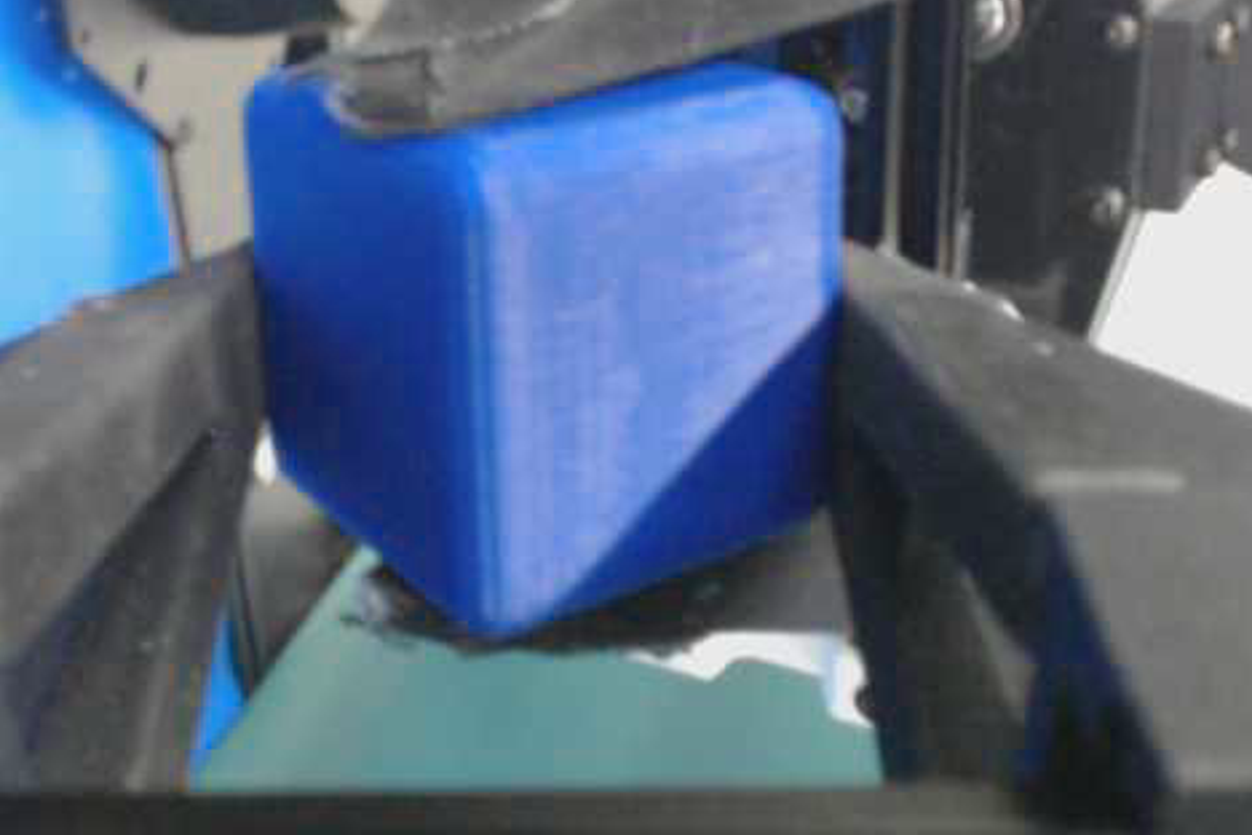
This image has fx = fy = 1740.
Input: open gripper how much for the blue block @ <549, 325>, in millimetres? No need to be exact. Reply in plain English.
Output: Probably around 45 mm.
